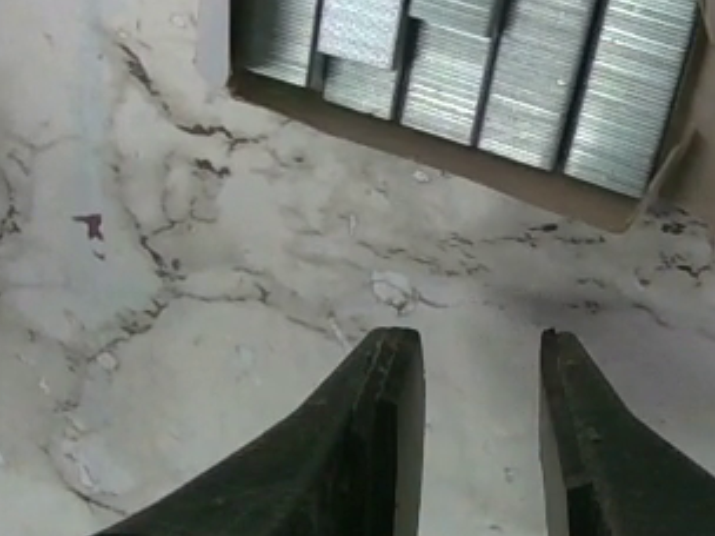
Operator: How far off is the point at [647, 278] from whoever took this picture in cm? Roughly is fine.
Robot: 15
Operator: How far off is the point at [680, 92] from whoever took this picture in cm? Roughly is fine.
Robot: 14
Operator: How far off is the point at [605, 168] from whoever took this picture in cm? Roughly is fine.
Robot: 14
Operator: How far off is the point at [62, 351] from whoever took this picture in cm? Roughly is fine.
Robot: 22
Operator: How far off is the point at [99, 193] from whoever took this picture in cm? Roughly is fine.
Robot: 20
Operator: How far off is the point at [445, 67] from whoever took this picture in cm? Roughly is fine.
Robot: 15
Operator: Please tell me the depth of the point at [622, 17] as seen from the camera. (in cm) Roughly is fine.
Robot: 13
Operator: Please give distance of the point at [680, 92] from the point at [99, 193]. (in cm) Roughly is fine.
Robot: 11
